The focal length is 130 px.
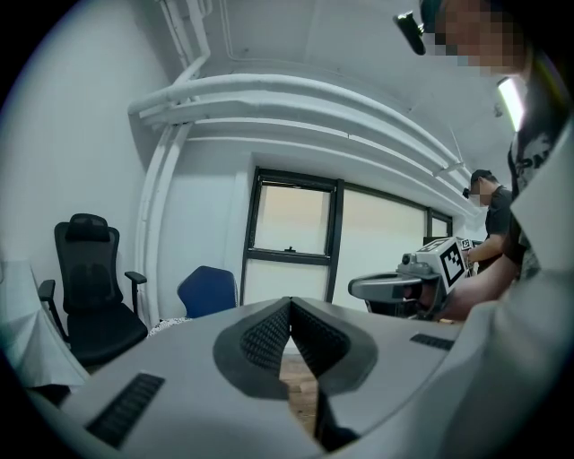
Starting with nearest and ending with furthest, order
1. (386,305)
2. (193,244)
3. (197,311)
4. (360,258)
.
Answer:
(386,305) < (197,311) < (193,244) < (360,258)

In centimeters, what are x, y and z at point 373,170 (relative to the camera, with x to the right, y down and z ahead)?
(88.1, -60.3, 118.8)

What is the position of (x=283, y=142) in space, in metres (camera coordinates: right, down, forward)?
(-0.033, -0.797, 1.121)

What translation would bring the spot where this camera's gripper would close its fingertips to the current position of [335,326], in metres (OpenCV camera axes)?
(0.018, -0.002, -0.049)

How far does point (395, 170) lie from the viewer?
47.99 inches

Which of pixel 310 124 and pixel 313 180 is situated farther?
pixel 313 180

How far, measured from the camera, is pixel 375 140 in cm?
92.4

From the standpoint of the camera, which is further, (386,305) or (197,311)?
(197,311)

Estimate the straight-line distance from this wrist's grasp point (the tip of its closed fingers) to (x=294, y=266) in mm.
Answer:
1313

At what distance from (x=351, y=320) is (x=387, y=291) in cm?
14.0

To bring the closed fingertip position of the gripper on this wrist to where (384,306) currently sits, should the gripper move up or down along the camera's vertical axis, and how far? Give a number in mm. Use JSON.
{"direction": "down", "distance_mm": 76}

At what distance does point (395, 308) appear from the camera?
0.17m

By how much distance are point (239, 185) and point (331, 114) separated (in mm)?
910

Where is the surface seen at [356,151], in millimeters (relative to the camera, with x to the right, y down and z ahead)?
(695, -783, 1170)

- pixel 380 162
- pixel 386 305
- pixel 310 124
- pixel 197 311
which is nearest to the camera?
pixel 386 305

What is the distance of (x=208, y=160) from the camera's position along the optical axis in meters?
1.05

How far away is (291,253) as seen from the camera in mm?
1373

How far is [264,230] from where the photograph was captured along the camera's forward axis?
1.41 m

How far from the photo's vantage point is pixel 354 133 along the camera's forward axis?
0.91 m

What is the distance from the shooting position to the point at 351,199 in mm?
1471

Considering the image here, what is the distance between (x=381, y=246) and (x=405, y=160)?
3.407 ft

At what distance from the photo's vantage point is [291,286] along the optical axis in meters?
1.37

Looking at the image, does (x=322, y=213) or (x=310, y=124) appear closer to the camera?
(x=310, y=124)

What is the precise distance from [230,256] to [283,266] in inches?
22.33

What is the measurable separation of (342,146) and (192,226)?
156.5 cm

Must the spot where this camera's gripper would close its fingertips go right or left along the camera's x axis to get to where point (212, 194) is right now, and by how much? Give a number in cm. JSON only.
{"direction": "left", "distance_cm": 64.4}

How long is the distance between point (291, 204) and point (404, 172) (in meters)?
1.42
